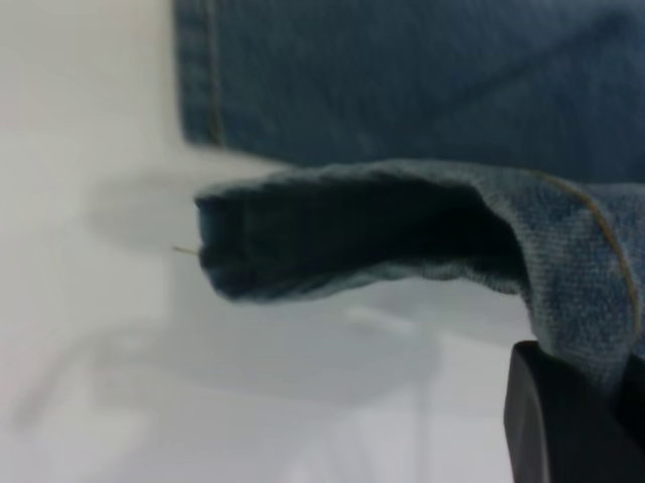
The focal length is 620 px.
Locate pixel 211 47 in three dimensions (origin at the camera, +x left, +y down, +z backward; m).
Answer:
(0.043, -0.074, -0.228)

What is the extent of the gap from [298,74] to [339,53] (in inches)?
0.66

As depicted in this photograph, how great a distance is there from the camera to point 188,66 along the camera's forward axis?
0.23 m

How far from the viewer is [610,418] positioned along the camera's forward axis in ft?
0.32

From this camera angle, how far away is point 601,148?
24.0 cm

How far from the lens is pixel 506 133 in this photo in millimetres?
237

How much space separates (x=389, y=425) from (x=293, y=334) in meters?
0.06

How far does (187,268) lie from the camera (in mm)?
238

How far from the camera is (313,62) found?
0.23 m

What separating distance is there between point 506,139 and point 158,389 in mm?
165

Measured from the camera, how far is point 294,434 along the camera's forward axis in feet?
0.81

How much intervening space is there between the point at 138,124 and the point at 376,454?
0.16m

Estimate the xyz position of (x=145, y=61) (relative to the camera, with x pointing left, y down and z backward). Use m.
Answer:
(0.068, -0.070, -0.231)

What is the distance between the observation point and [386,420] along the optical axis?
254mm

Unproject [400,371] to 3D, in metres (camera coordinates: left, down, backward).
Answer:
(-0.029, 0.051, -0.256)

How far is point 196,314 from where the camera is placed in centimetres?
24.2

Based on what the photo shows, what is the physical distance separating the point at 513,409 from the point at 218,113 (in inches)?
6.08

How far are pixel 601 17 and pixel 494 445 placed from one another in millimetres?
178
